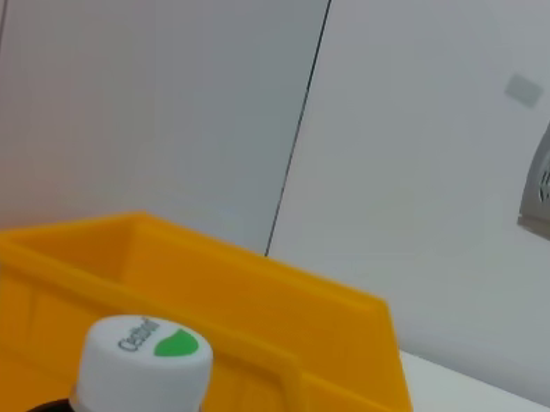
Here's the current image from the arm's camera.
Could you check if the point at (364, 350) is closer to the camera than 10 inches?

No

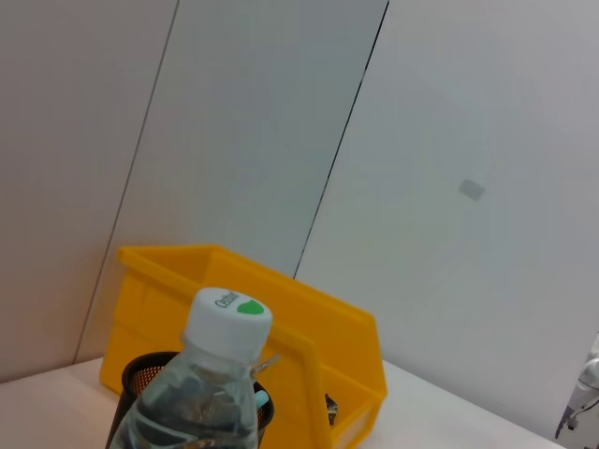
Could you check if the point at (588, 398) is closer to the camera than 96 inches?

Yes

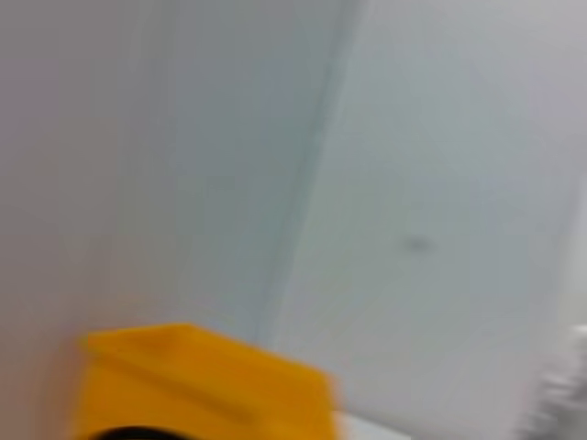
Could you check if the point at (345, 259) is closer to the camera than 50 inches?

Yes

